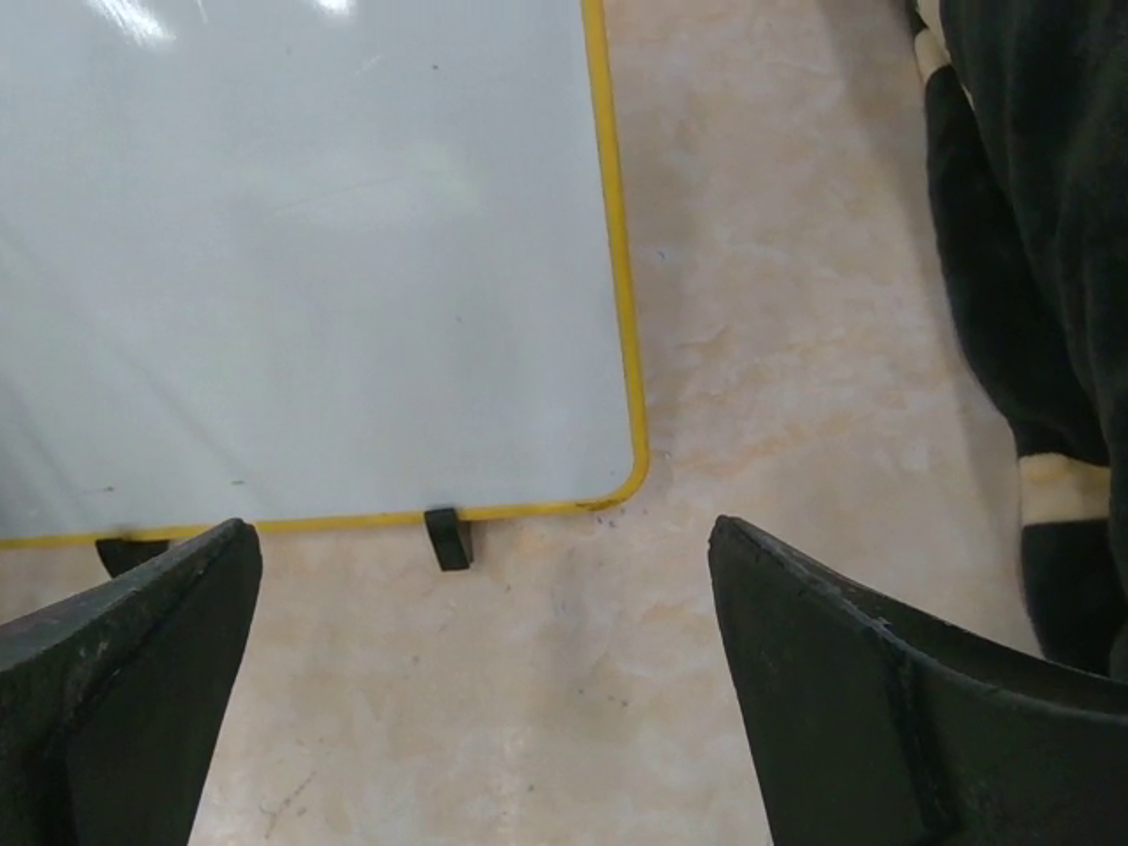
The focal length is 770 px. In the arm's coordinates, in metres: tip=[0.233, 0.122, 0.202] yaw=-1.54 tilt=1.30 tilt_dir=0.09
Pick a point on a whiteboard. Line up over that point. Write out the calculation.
Whiteboard: pixel (189, 247)
Going straight down, the gripper lands at: (577, 660)
Gap right in the picture ≈ -0.121 m
Gap up in the picture ≈ 0.127 m
Picture right, in the arm's axes = (cos(yaw), sin(yaw)) = (cos(-1.54), sin(-1.54)) = (0.031, -1.000)
Picture up, in the arm's axes = (-sin(yaw), cos(yaw)) = (1.000, 0.031)
Move = gap right * picture right + gap up * picture up = -0.121 * (0.031, -1.000) + 0.127 * (1.000, 0.031) = (0.123, 0.125) m
New position = tip + move = (0.233, 0.122) + (0.123, 0.125) = (0.356, 0.247) m
Length of the move = sqrt(0.123^2 + 0.125^2) = 0.175 m
Lined up before the move (within 0.02 m)? 0.175 >= 0.02, so no
